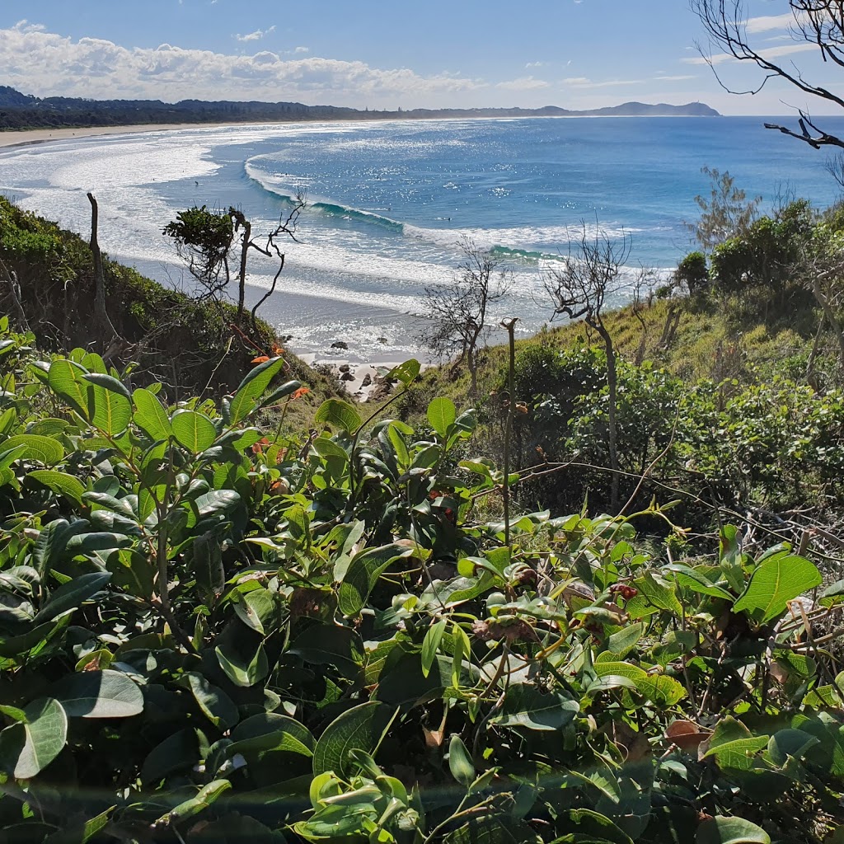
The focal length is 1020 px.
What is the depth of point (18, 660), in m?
2.869
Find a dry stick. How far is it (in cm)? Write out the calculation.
Pixel: (510, 416)
Edges: (504, 544), (512, 316)
Size in pixels = √((512 - 504)² + (544 - 316)²) = 228 px
True size ≈ 67.4 cm
Distance from the camera = focal length · true size / size in pixels = 1020 · 67.4 / 228 = 301.5 cm
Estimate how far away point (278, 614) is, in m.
2.929
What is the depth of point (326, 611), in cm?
292.8
